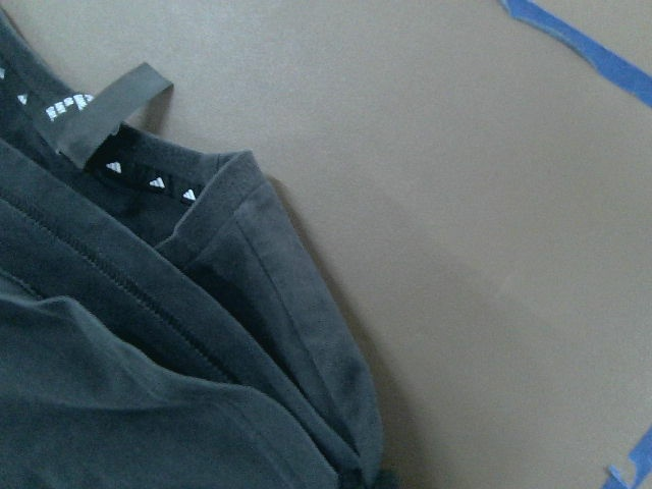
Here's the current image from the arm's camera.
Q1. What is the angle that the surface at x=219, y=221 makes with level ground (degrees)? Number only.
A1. 10

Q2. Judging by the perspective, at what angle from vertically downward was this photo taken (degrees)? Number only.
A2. 9

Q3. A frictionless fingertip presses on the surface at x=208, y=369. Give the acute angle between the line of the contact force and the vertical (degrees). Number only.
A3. 19

